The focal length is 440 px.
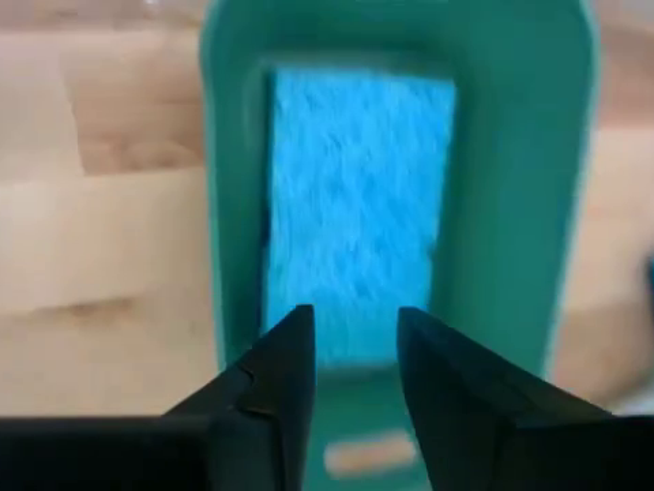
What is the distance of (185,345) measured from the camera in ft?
0.554

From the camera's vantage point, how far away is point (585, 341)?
0.231 m

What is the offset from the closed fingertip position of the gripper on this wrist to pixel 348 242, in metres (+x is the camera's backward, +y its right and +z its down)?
(-0.045, -0.001, -0.021)

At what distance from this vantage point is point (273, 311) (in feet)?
0.507

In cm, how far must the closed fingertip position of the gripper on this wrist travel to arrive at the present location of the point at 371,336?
5.9

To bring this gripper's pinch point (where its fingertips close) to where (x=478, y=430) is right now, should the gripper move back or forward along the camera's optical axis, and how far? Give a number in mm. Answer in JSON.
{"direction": "back", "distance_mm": 45}

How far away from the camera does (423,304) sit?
0.546 feet

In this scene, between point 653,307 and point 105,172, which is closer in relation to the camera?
point 105,172

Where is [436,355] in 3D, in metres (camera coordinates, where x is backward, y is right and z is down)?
(-0.079, 0.020, 0.020)

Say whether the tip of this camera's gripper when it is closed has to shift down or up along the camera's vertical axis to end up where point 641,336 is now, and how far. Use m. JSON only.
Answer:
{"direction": "down", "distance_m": 0.030}

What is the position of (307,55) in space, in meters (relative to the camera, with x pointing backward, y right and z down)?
(-0.137, -0.006, -0.059)

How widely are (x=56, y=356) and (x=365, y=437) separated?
0.374 feet

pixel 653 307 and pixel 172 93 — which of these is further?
pixel 653 307

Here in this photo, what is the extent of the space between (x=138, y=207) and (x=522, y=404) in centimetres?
13.3

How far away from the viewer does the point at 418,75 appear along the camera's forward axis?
0.140 meters

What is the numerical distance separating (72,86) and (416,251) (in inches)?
4.93

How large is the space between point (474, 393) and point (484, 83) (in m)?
0.104

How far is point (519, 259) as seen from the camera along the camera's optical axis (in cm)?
14.4

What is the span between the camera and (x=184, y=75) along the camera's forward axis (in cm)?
14.4

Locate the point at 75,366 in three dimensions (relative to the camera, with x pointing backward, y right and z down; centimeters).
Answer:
(-15.9, -9.2, 4.4)

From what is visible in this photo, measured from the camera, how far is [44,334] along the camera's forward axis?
0.153 m

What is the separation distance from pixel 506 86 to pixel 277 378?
0.367 ft

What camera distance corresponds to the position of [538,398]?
0.063 m

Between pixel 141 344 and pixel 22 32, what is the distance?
0.355ft
